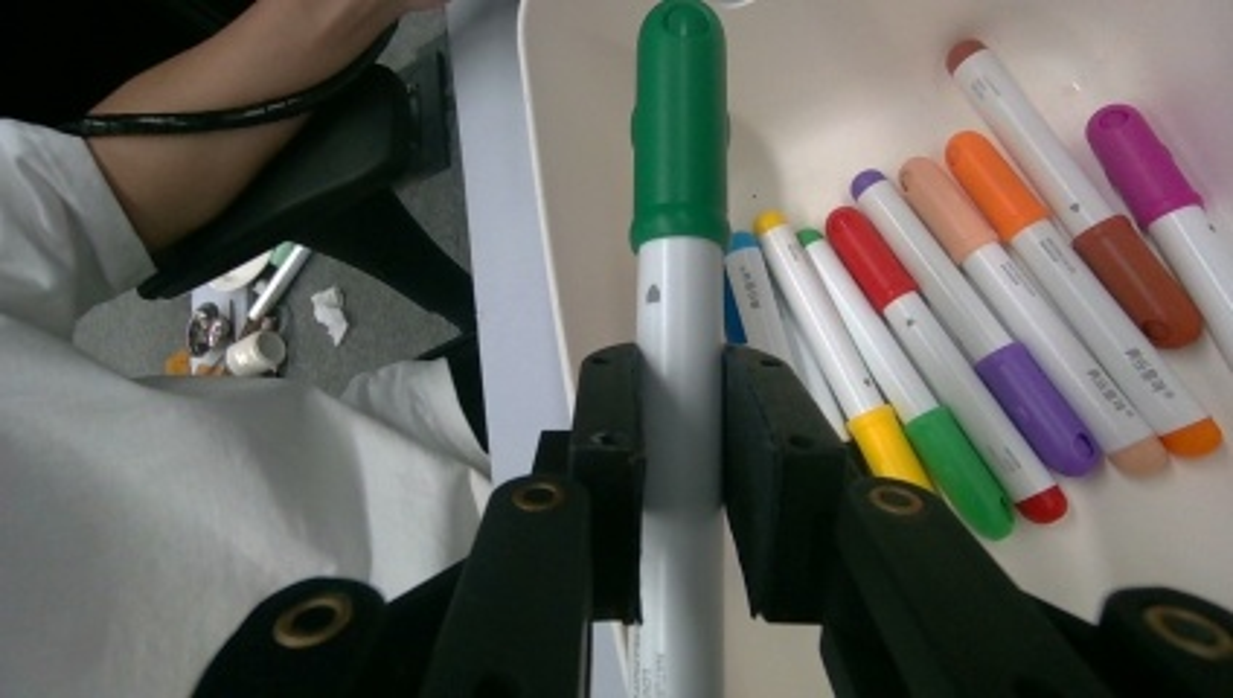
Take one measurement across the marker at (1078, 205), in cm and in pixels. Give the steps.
Physical span ≈ 13.3 cm
Edges: (952, 49), (1187, 341)
Span in the image = √((1187 - 952)² + (341 - 49)²) = 375 px
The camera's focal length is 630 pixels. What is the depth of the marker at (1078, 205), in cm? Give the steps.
Distance from the camera = focal length · physical span / span in the image = 630 · 13.3 / 375 = 22.3 cm
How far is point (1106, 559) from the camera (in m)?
0.203
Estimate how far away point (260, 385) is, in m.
0.409
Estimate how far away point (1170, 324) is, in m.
0.198
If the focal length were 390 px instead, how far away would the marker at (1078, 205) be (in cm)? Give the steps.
Distance from the camera = focal length · physical span / span in the image = 390 · 13.3 / 375 = 13.8 cm
